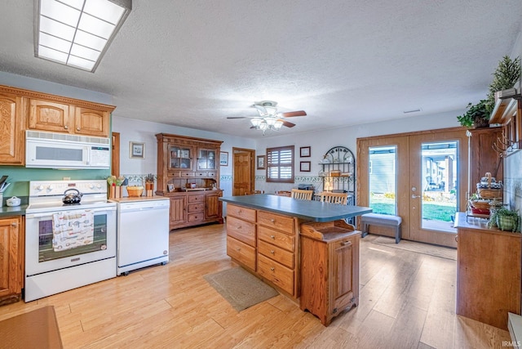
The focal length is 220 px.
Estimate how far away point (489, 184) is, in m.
2.277
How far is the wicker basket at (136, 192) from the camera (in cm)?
337.1
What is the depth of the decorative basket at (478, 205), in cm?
236.3
